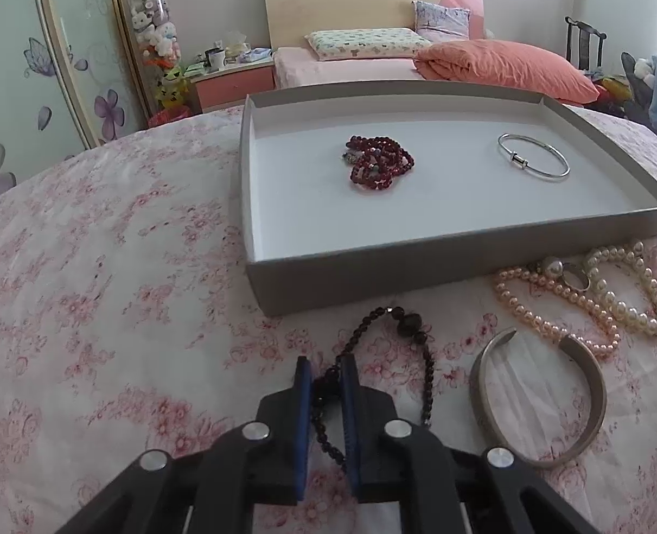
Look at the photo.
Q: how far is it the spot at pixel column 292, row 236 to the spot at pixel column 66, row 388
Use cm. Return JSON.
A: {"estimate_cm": 14.6}
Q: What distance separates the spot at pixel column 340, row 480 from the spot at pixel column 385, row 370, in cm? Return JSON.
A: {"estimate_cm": 4.7}
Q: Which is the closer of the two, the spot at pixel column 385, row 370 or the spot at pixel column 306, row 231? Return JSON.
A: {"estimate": "spot at pixel column 385, row 370"}
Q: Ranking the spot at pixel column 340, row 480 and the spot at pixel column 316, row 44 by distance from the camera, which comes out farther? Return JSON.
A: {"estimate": "spot at pixel column 316, row 44"}
